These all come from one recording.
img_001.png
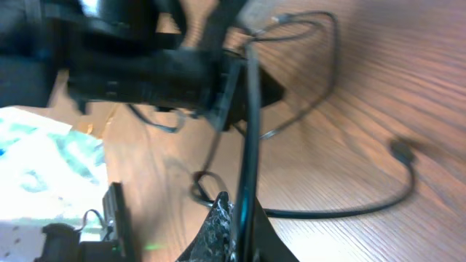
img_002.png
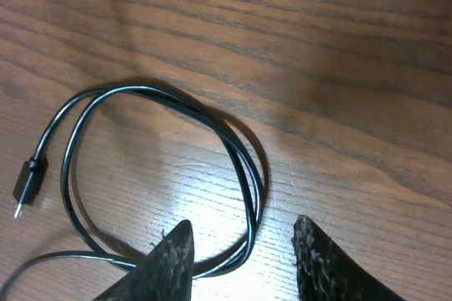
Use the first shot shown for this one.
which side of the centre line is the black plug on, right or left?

Right

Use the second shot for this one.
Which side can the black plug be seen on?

Left

